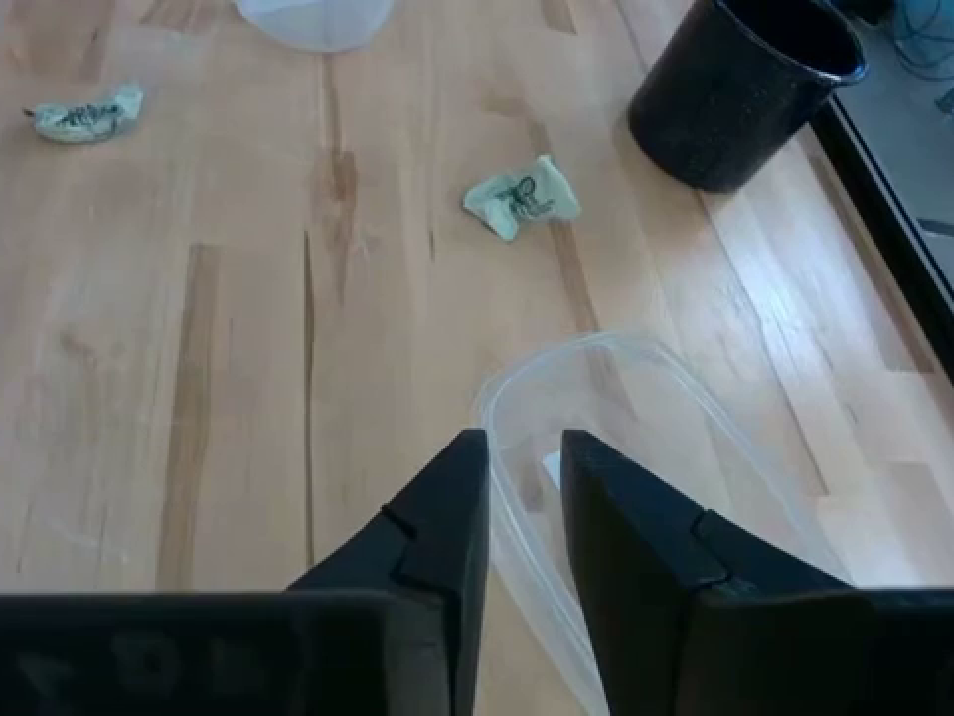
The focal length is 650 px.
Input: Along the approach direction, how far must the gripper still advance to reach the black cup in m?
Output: 0.249 m
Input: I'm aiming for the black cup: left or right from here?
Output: right
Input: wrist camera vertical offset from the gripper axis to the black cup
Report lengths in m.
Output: 0.080 m up
